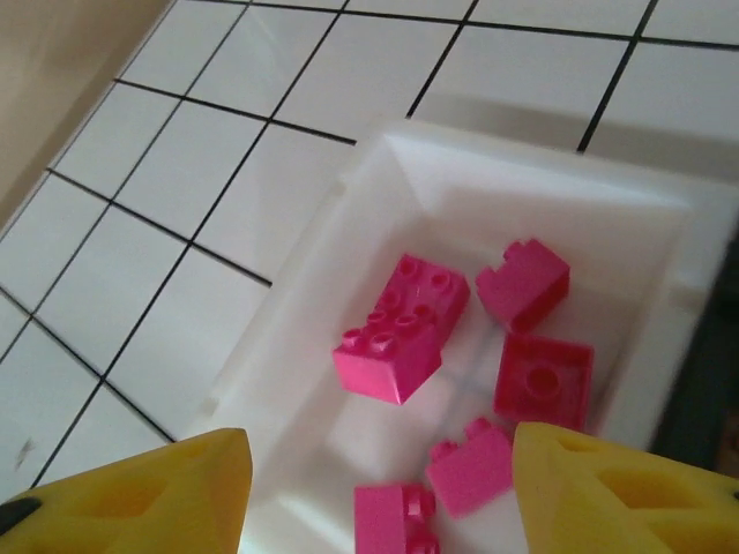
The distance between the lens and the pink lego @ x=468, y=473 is sixteen centimetres.
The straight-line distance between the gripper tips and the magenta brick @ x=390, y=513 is eight centimetres.
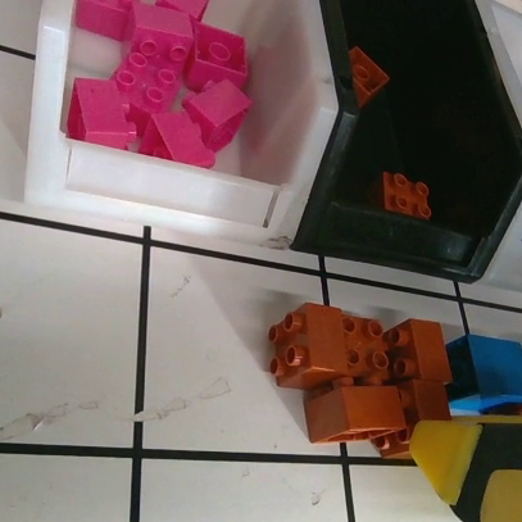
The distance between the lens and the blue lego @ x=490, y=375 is twenty-six centimetres.
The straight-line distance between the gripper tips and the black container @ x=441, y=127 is thirty centimetres.
